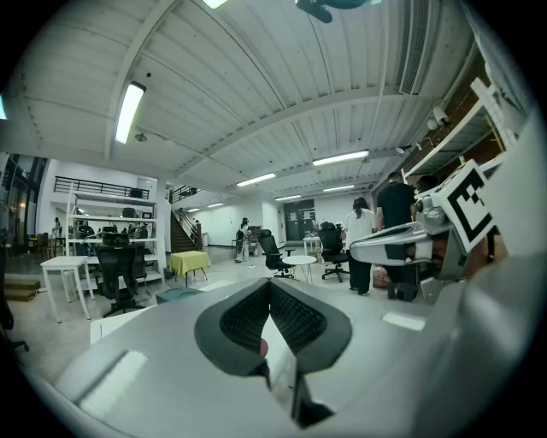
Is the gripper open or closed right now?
The gripper's fingertips are together, so it looks closed.
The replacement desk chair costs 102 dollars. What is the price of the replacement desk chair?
The replacement desk chair costs 102 dollars.
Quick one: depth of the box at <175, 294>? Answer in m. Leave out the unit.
0.46
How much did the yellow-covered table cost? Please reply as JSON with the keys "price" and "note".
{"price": null, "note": "The price of the table can't be told from the photo."}
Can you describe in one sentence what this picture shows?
A fisheye view from above a pair of dark gripper fingers shows a large indoor workspace with office chairs, tables, white shelves, a staircase and several people standing around under a white ceiling with strip lights.
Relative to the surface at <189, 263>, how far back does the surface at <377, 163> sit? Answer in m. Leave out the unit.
1.10
